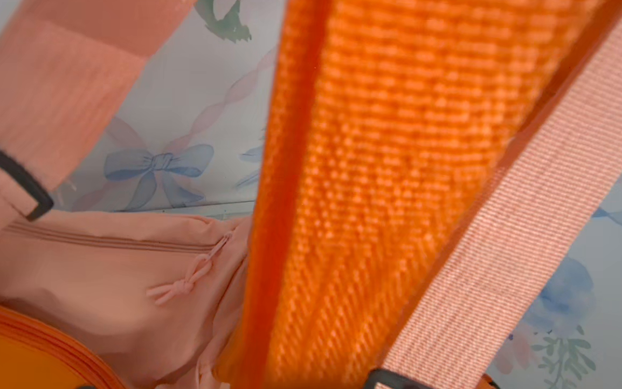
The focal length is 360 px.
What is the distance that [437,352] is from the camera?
15.4cm

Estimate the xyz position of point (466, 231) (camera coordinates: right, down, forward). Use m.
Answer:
(0.052, 0.012, 0.136)

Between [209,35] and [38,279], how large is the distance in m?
0.253

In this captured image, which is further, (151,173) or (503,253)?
(151,173)

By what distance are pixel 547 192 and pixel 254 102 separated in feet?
1.205

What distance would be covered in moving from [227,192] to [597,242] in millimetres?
548

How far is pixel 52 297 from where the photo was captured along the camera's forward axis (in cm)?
23.7

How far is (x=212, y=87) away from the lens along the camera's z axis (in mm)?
396

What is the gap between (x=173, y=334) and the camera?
0.261 m

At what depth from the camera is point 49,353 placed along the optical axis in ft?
0.682

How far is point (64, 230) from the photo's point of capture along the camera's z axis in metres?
0.255

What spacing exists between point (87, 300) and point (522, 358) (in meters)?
0.697

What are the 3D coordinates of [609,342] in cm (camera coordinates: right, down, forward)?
(41.7, 19.8, 59.8)

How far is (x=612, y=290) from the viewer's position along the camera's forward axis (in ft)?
1.947

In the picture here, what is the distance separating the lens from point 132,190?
0.449 metres

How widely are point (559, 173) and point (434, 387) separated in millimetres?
89

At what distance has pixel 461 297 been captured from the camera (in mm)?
146

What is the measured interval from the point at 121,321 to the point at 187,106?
0.766 feet

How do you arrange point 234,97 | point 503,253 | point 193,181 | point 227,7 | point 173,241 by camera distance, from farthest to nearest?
point 193,181
point 234,97
point 227,7
point 173,241
point 503,253

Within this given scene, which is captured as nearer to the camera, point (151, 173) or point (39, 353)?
point (39, 353)

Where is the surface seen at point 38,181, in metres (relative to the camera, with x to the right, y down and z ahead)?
(-0.096, -0.004, 0.113)

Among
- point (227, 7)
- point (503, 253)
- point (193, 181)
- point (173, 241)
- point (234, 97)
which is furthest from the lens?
point (193, 181)

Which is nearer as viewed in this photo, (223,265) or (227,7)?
(223,265)
